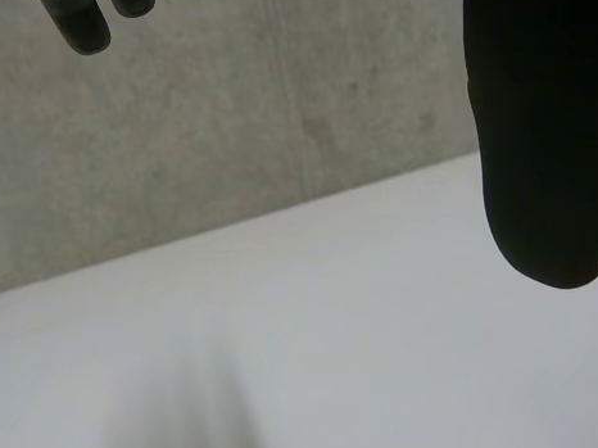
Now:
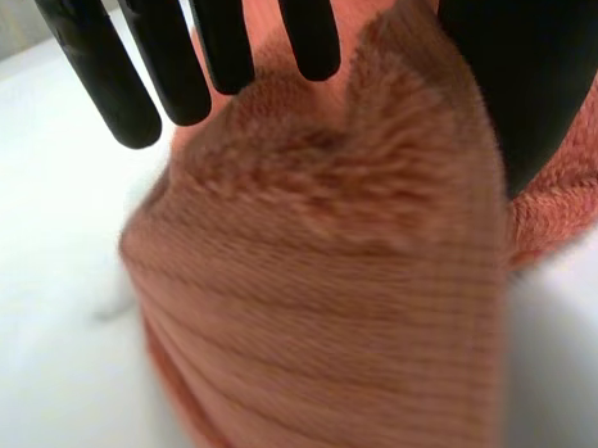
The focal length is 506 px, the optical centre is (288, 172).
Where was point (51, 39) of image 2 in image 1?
[3, 295]
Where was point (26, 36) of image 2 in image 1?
out of view
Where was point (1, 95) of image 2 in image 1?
out of view
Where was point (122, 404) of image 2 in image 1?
out of view
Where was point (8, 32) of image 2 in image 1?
out of view
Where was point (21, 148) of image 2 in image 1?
out of view
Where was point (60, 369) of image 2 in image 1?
out of view
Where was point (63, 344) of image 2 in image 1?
out of view
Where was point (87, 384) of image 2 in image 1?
out of view
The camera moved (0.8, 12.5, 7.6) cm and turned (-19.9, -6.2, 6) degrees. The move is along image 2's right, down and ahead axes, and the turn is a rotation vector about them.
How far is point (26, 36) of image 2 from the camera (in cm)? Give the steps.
Same point in image 1: out of view, so can't triangulate
Depth ≈ 64.2 cm
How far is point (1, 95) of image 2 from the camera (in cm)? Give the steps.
Same point in image 1: out of view, so can't triangulate
Depth ≈ 48.5 cm
